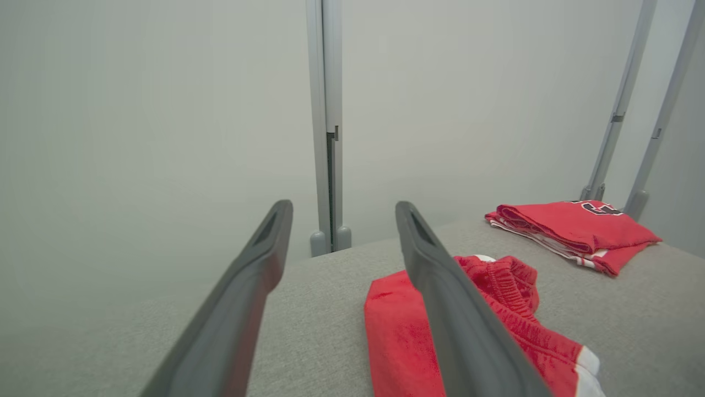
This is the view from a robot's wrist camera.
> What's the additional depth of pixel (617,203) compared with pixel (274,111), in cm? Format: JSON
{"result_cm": 39.8}
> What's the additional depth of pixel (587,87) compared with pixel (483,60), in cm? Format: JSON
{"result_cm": 17.5}
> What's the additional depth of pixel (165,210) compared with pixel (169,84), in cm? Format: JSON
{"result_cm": 6.9}
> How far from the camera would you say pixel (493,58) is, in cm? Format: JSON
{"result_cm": 68.1}
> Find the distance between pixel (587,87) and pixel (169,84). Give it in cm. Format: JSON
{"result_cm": 117.4}
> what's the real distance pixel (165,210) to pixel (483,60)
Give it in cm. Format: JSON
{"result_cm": 81.3}
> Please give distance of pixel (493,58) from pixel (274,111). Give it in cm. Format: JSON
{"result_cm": 57.4}
